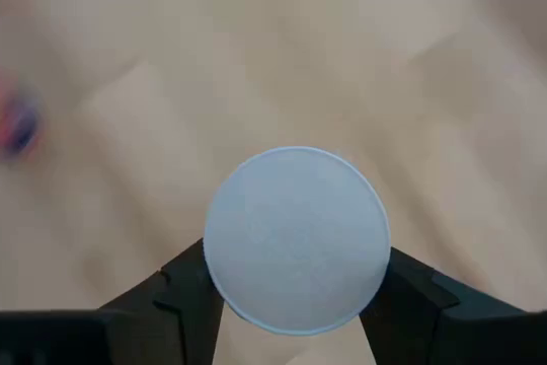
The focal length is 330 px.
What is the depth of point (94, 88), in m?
0.190
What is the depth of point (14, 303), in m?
0.178
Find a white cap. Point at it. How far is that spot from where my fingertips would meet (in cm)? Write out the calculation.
Where the fingertips would meet: pixel (290, 240), depth: about 10.9 cm
White cap: pixel (296, 241), depth: about 7.7 cm
Forward = object depth - fingertip depth = 7.7 - 10.9 = -3.2 cm
Right of the fingertips: about -0.2 cm
Down from the fingertips: about -0.5 cm
Distance = sqrt(forward^2 + right^2 + down^2) = sqrt((-3.2)^2 + (-0.2)^2 + (-0.5)^2) = 3.2 cm
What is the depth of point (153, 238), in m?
0.186
